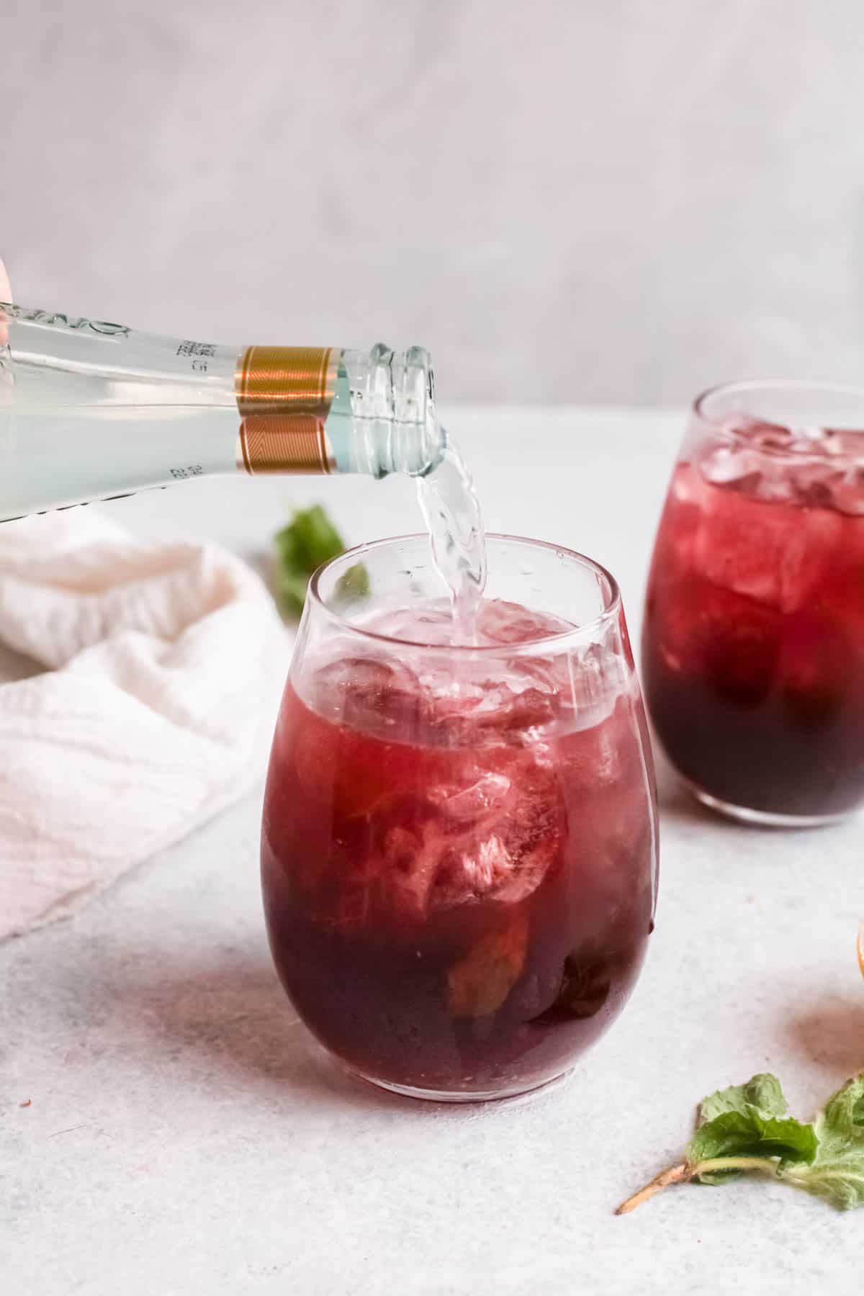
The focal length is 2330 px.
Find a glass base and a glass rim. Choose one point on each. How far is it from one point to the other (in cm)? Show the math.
Glass base: pixel (461, 1095), depth ≈ 51.7 cm
Glass rim: pixel (471, 648), depth ≈ 48.2 cm
Offset across the image ≈ 9.9 cm
Depth offset = 51.7 - 48.2 = 3.5 cm
Total distance = √(offset across the image² + depth offset²) = √(9.9² + 3.5²) = 10.5 cm
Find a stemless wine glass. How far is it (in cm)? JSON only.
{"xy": [460, 819], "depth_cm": 48.8}
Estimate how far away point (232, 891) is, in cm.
61.4
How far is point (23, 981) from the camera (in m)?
0.57
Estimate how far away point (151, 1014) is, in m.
0.56
